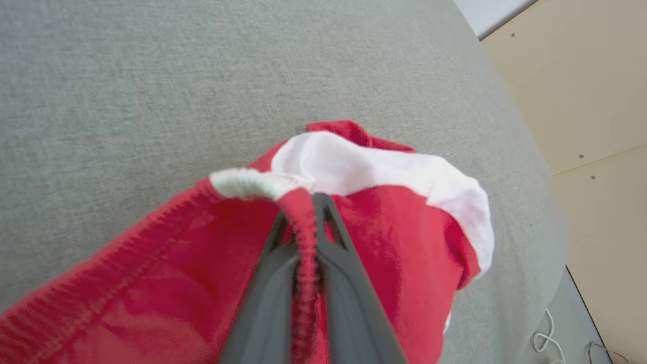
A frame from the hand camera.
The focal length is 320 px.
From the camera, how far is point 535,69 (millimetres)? 1018
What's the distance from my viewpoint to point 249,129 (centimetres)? 15.6
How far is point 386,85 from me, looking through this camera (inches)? 10.0
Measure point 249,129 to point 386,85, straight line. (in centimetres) 14.1
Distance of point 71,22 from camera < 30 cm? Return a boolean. true
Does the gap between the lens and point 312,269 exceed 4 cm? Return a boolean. true
